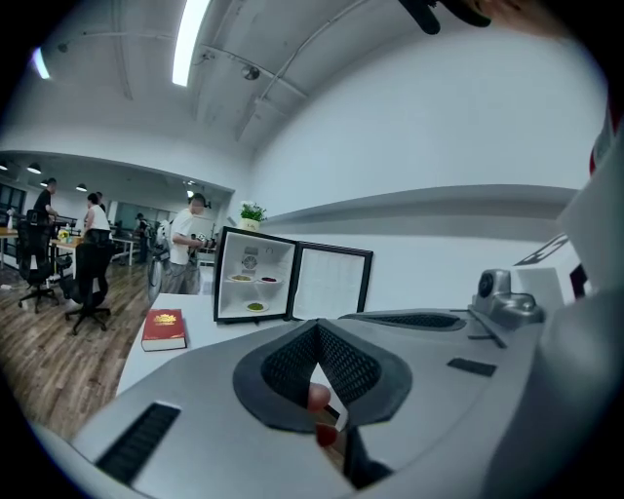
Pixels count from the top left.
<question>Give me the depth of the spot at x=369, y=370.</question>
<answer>5.7 centimeters</answer>
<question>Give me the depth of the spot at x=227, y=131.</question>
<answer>218.9 centimeters</answer>
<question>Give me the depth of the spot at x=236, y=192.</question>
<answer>248.5 centimeters</answer>
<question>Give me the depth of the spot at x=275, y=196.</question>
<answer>145.6 centimeters</answer>
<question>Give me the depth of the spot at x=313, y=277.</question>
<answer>80.8 centimeters</answer>
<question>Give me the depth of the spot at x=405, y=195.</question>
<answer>56.7 centimeters</answer>
